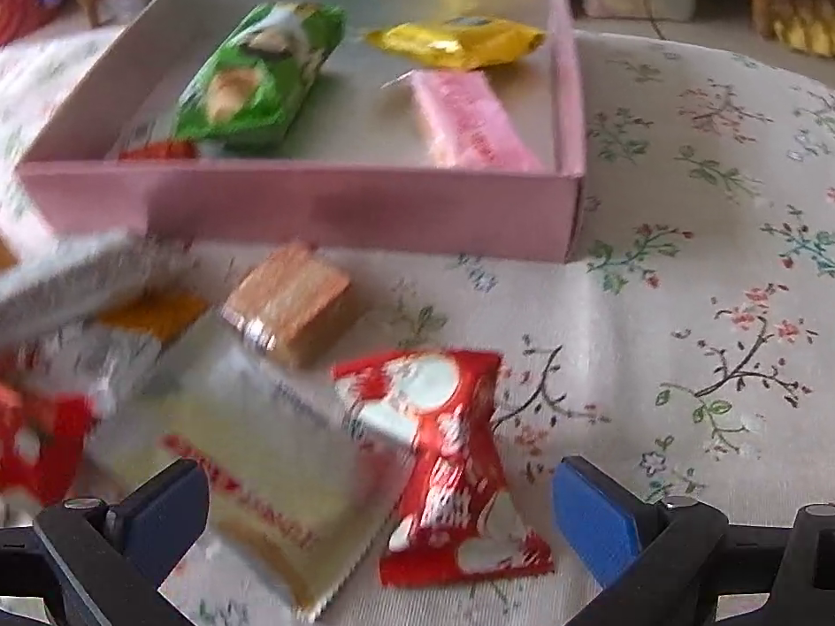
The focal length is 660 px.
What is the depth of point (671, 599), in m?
0.066
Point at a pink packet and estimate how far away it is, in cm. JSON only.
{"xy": [468, 123], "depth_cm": 27.5}
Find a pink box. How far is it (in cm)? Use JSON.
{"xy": [310, 208], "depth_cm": 25.7}
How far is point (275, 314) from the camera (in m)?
0.231
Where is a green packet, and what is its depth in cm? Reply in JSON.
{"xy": [251, 79], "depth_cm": 29.6}
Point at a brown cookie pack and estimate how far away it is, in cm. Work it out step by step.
Position in the image: (292, 314)
Endpoints: (255, 267), (335, 342)
Size in pixels = √((335 - 255)² + (342 - 267)²) = 110 px
Physical size ≈ 4.1 cm
Distance from the camera = focal length × physical size / size in pixels = 660 × 4.1 / 110 = 24.6 cm
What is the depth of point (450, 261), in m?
0.263
